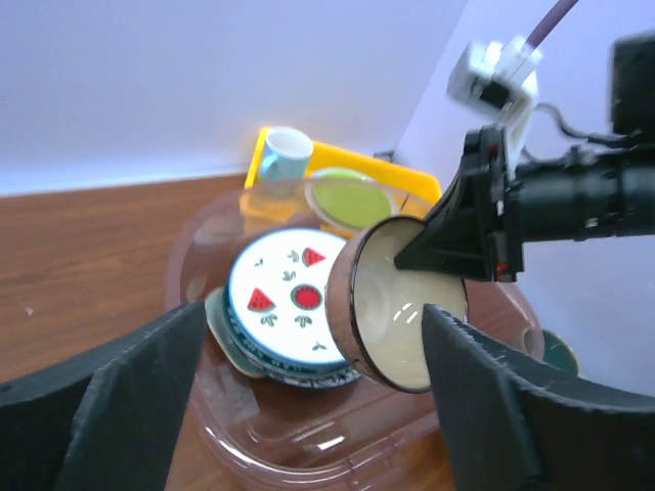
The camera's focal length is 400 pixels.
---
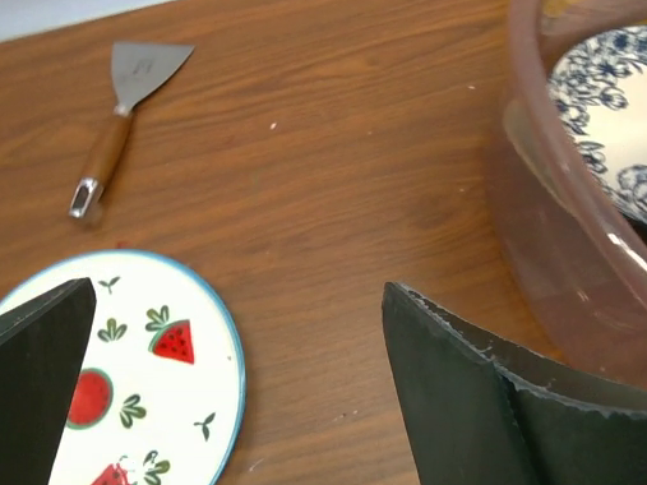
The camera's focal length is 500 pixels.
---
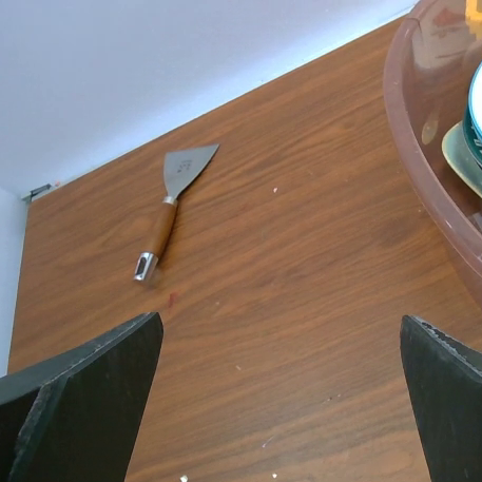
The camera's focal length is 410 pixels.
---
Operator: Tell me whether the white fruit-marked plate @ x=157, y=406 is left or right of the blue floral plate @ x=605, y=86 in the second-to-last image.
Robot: left
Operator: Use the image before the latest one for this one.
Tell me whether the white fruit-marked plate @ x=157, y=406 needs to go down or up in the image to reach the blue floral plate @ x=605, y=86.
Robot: up
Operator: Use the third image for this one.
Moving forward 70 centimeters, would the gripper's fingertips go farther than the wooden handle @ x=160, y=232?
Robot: yep
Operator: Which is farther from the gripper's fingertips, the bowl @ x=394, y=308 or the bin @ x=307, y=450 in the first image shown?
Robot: the bin
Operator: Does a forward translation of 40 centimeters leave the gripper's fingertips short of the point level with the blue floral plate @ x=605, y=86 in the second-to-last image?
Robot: nope
